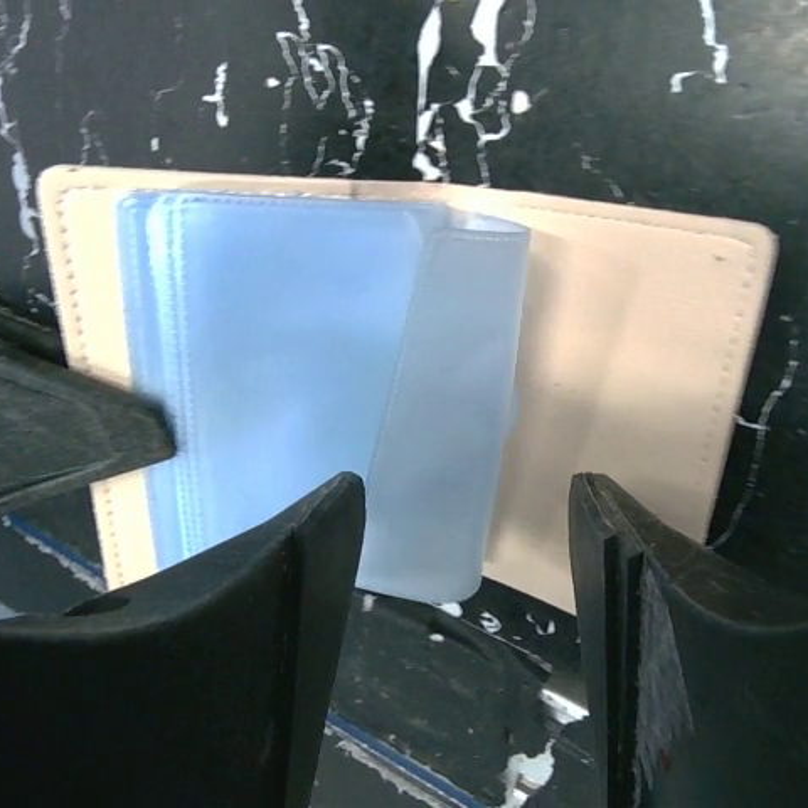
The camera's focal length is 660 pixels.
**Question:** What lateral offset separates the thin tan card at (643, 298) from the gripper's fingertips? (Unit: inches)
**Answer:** Right by 1.6 in.

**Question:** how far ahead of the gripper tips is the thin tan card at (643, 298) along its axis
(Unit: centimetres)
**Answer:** 3.1 cm.

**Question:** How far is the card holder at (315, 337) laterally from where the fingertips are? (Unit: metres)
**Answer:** Left by 0.031 m.

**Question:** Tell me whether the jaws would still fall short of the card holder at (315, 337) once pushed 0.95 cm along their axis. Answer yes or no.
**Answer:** Yes.

